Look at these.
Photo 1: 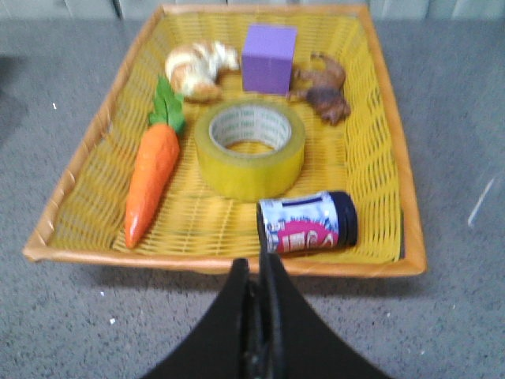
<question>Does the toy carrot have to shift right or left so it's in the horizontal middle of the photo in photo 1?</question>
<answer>right</answer>
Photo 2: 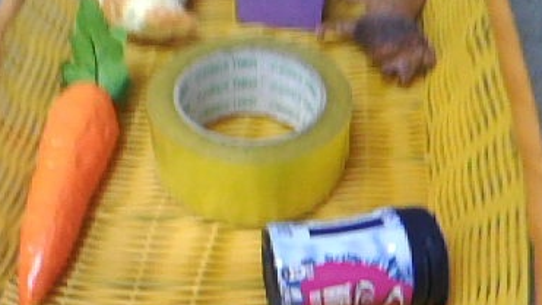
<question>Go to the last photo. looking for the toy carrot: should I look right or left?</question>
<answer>left</answer>
